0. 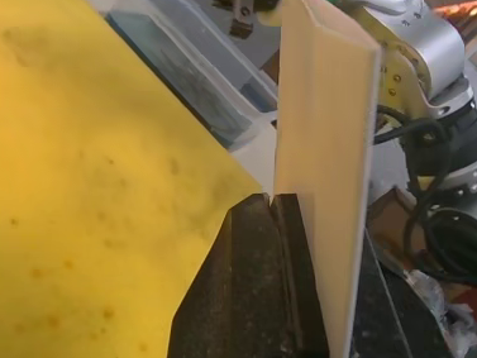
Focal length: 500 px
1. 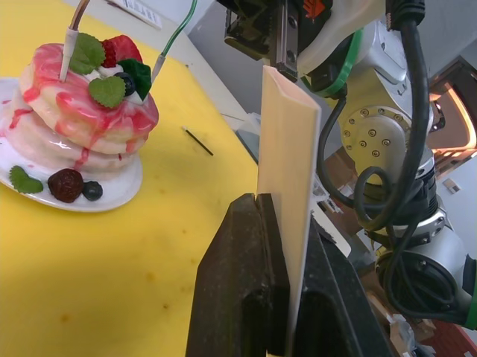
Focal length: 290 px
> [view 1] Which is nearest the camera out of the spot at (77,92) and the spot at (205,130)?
spot at (77,92)
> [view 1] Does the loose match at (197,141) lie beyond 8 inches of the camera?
Yes.
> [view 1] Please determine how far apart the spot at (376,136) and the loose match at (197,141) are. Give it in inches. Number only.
9.2
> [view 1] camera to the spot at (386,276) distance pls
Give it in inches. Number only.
9.9
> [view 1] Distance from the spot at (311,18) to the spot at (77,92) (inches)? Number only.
5.3
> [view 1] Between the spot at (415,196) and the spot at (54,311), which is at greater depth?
spot at (415,196)
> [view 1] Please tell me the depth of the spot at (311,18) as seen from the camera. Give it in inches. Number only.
6.0
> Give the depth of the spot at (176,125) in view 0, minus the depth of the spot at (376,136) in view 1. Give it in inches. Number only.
8.4
